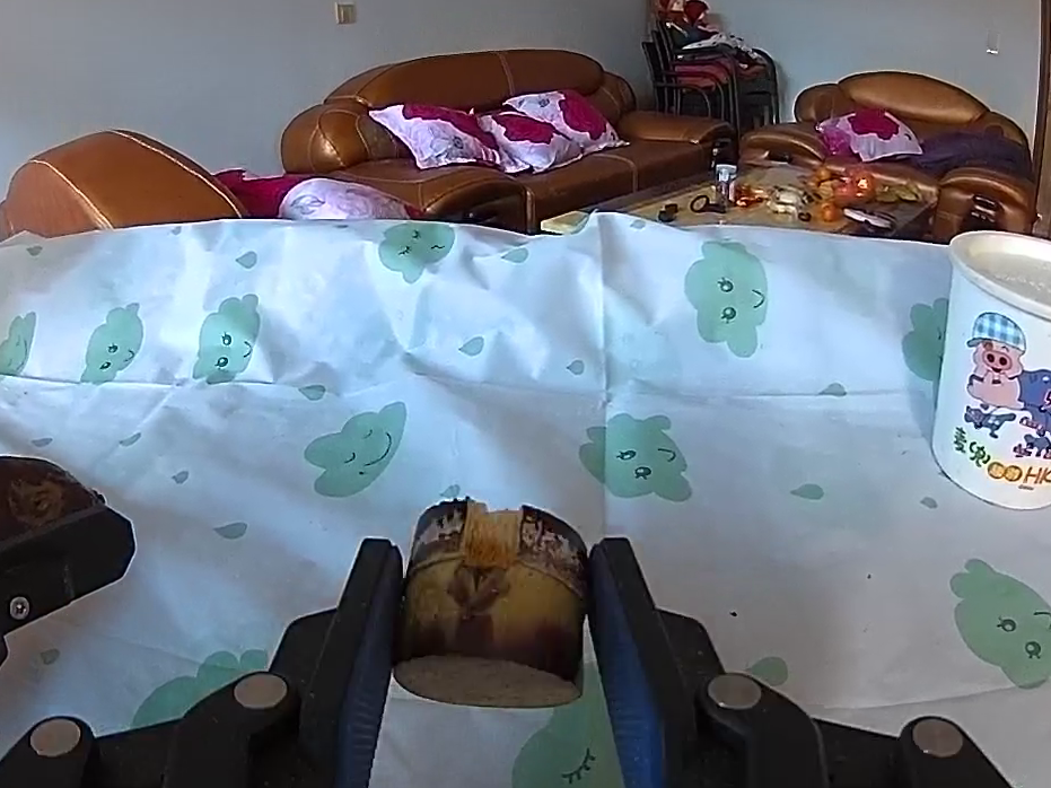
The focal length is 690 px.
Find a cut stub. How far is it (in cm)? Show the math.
Location: (496, 583)
Endpoints: (402, 597), (585, 611)
Size in the image = sqrt((585 - 402)**2 + (611 - 597)**2) = 184 px
True size ~ 3.0 cm
Distance from the camera = focal length * true size / size in the image = 690 * 3.0 / 184 = 11.2 cm
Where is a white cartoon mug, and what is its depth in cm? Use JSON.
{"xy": [1042, 329], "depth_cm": 19.4}
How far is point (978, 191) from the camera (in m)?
2.434
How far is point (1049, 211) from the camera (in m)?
2.878
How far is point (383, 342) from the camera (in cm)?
37.9
